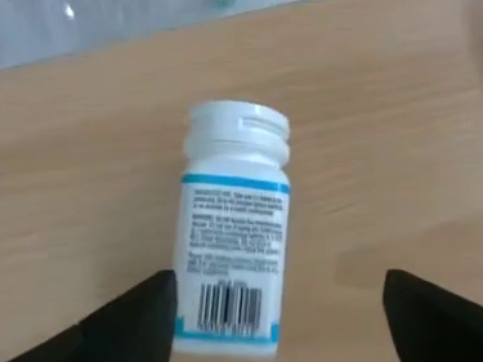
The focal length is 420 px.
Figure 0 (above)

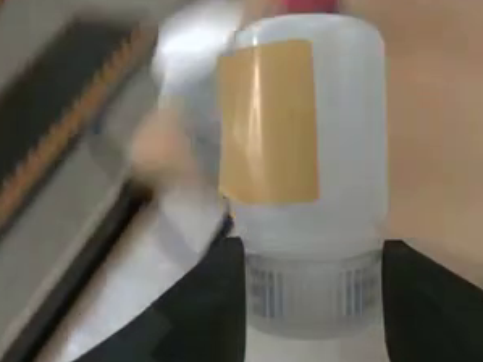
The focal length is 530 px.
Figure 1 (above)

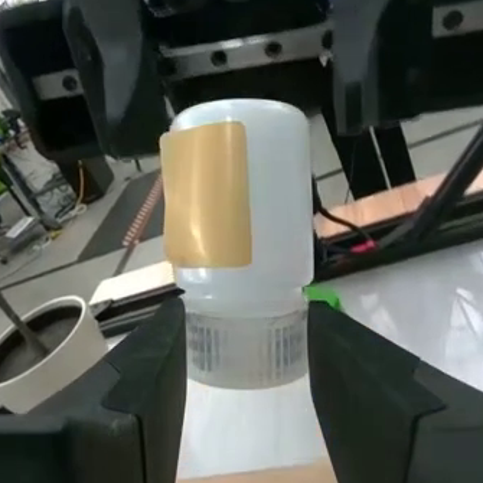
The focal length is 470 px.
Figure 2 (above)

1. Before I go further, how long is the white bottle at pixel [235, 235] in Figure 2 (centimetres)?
approximately 6.4 centimeters
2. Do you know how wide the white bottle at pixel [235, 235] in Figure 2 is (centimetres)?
approximately 3.4 centimeters
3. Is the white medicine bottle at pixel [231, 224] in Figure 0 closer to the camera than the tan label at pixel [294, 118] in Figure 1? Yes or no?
no
